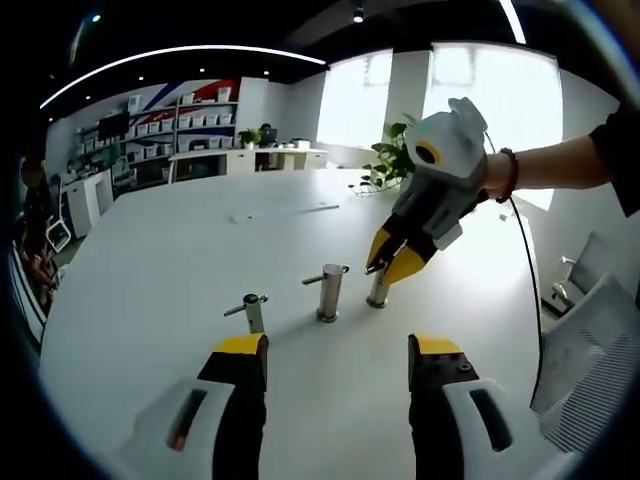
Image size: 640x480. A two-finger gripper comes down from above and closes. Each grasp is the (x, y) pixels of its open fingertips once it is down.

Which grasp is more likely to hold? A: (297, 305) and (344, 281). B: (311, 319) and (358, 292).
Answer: A

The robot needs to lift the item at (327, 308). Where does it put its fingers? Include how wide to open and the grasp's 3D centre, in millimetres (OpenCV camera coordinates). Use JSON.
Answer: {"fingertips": [[296, 293], [352, 290]], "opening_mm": 60, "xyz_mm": [-9, 51, 219]}

